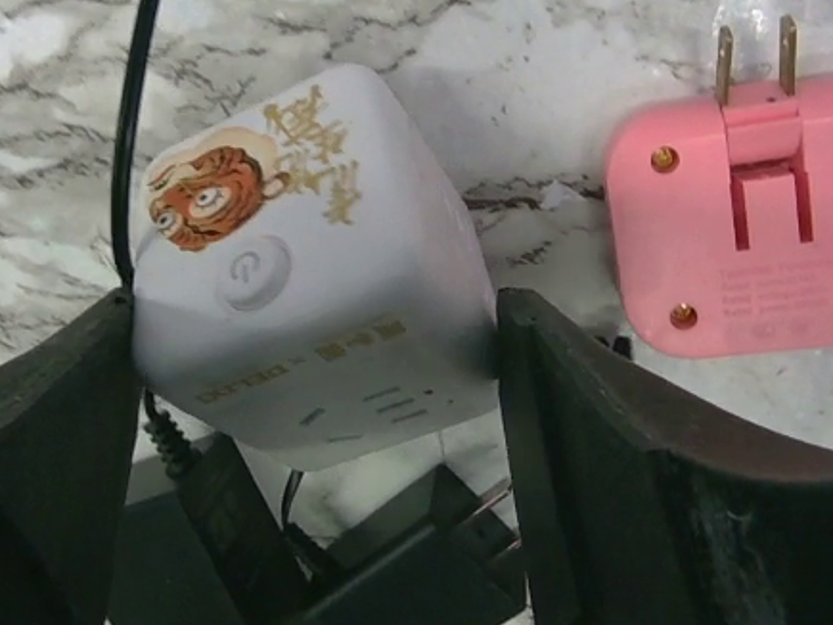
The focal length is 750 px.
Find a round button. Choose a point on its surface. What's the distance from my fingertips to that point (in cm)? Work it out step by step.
Where the fingertips would meet: pixel (336, 307), depth ≈ 14.9 cm
Round button: pixel (255, 275), depth ≈ 12.0 cm
Forward = object depth − fingertip depth = 12.0 − 14.9 = -2.9 cm
Right of the fingertips ≈ -1.2 cm
Down from the fingertips ≈ -0.9 cm
Total distance = √(forward² + right² + down²) = √((-2.9)² + (-1.2)² + (-0.9)²) = 3.3 cm
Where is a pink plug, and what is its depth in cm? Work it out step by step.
Location: (778, 204)
Edges: (767, 81), (790, 347)
Span in the image = √((790 − 767)² + (347 − 81)²) = 267 px
Real span ≈ 5.8 cm
Distance from the camera = focal length × real span / span in the image = 750 × 5.8 / 267 = 16.3 cm
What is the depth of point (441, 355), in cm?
13.0
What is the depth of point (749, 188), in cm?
15.8
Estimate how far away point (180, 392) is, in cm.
12.8
